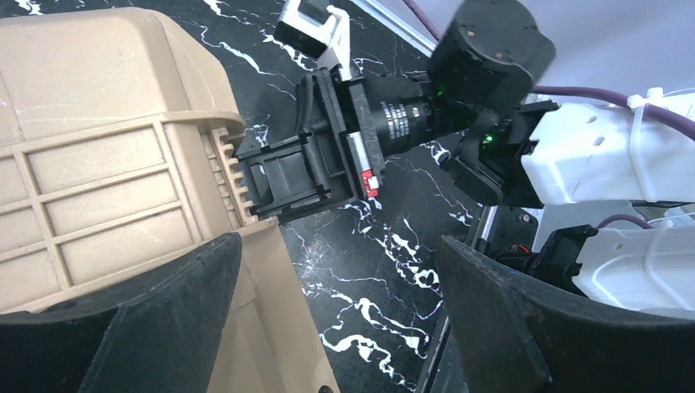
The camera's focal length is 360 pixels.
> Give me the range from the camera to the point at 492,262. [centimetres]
10.9
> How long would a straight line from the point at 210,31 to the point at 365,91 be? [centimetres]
22.3
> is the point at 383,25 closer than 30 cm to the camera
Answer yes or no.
no
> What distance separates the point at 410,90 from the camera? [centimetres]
26.4
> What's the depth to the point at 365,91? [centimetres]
25.4
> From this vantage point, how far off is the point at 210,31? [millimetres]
375
